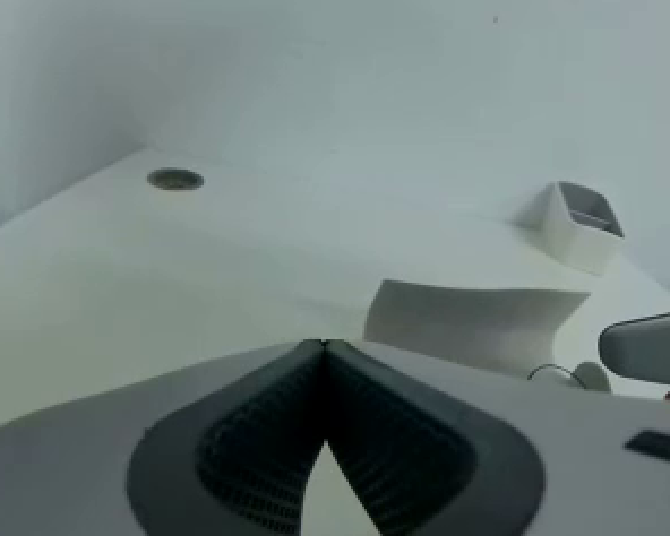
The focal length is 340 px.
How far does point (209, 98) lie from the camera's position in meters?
0.39

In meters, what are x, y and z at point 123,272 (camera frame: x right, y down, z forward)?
(-0.155, 0.010, 0.232)

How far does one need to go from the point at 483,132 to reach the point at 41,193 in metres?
0.73

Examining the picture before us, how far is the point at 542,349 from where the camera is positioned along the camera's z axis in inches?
9.93

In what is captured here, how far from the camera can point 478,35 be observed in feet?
1.11

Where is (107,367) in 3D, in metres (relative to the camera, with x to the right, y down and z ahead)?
(-0.122, 0.060, 0.171)

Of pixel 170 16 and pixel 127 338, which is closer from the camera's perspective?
pixel 127 338

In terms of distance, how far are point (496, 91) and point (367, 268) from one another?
11.62 inches

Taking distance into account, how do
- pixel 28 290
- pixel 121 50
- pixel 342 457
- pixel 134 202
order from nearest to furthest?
1. pixel 342 457
2. pixel 28 290
3. pixel 134 202
4. pixel 121 50

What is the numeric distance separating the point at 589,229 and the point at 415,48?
32.0 centimetres

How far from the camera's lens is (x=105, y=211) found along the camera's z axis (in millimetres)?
283

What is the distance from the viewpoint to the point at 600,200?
0.45m

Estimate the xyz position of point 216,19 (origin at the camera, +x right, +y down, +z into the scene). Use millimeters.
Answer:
(-149, -299, 330)

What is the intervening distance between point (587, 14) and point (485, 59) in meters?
0.17

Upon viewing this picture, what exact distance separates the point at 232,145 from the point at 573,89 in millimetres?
487

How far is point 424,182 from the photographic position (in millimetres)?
459

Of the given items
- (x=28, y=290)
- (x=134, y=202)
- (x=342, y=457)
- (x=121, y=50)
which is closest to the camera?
(x=342, y=457)

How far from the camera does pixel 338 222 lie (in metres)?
0.38

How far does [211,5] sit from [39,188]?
44.7 cm

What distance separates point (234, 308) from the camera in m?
0.24

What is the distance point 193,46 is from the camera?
350 mm

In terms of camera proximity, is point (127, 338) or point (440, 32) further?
point (440, 32)
